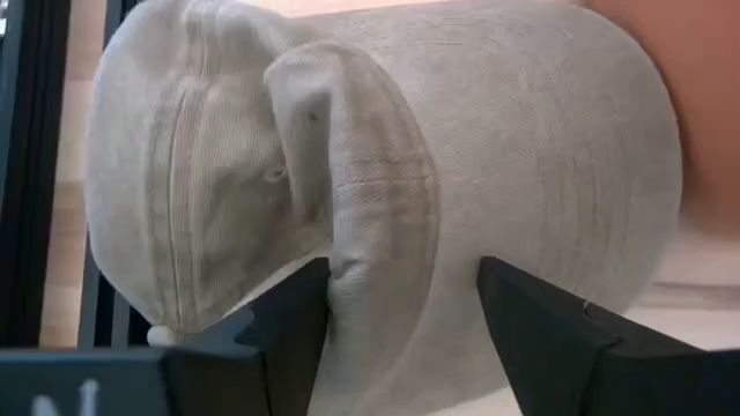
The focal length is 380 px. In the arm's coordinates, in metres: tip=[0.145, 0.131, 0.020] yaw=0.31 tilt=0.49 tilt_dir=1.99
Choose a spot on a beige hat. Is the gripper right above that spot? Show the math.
Beige hat: pixel (382, 162)
Spot straight below the gripper: (407, 276)
Offset right in the picture ~ -0.006 m
Offset up in the picture ~ 0.029 m
Picture right, in the arm's axes = (cos(yaw), sin(yaw)) = (cos(0.31), sin(0.31)) = (0.952, 0.305)
Picture up, in the arm's axes = (-sin(yaw), cos(yaw)) = (-0.305, 0.952)
Move = offset right * picture right + offset up * picture up = -0.006 * (0.952, 0.305) + 0.029 * (-0.305, 0.952) = (-0.015, 0.026) m
Target = tip + move = (0.145, 0.131) + (-0.015, 0.026) = (0.130, 0.157) m
Length of the move = sqrt((-0.015)**2 + 0.026**2) = 0.030 m
Lined up (within 0.02 m)? 0.030 >= 0.02, so no
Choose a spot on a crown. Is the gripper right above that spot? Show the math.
Crown: pixel (370, 220)
Spot straight below the gripper: (407, 276)
Offset right in the picture ~ -0.009 m
Offset up in the picture ~ 0.014 m
Picture right, in the arm's axes = (cos(yaw), sin(yaw)) = (cos(0.31), sin(0.31)) = (0.952, 0.305)
Picture up, in the arm's axes = (-sin(yaw), cos(yaw)) = (-0.305, 0.952)
Move = offset right * picture right + offset up * picture up = -0.009 * (0.952, 0.305) + 0.014 * (-0.305, 0.952) = (-0.013, 0.011) m
Target = tip + move = (0.145, 0.131) + (-0.013, 0.011) = (0.132, 0.142) m
Length of the move = sqrt((-0.013)**2 + 0.011**2) = 0.017 m
Lined up (within 0.02 m)? 0.017 < 0.02, so yes
